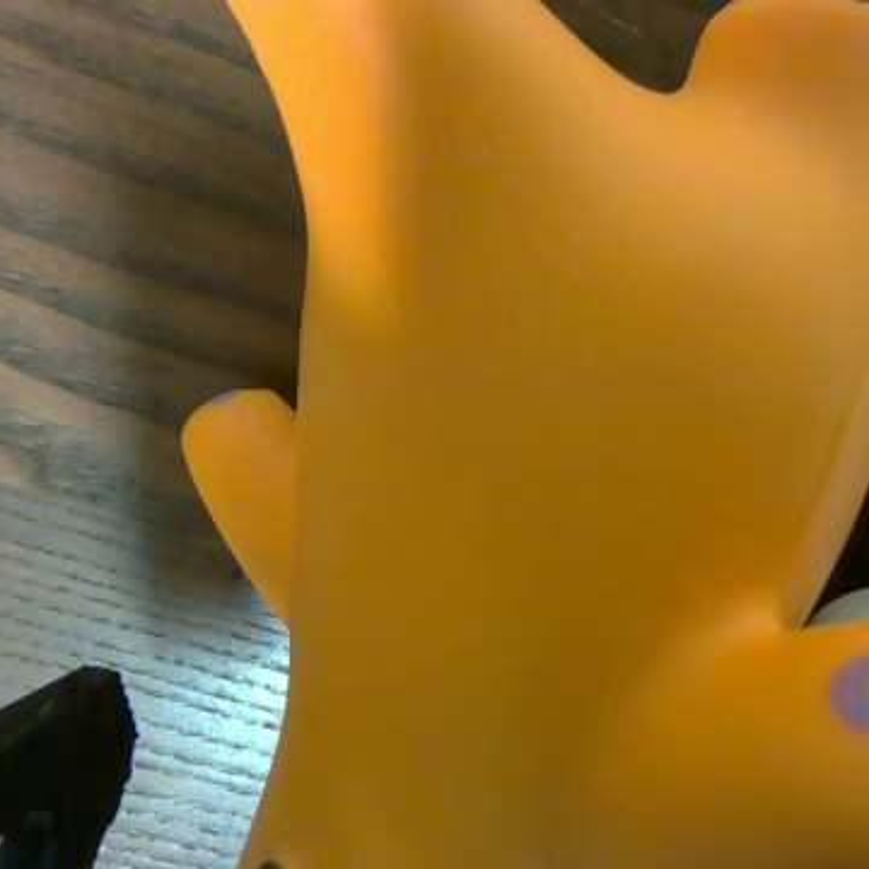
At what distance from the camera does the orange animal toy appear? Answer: ~7 centimetres.
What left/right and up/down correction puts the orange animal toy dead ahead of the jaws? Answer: 1 centimetre to the right, 3 centimetres up.
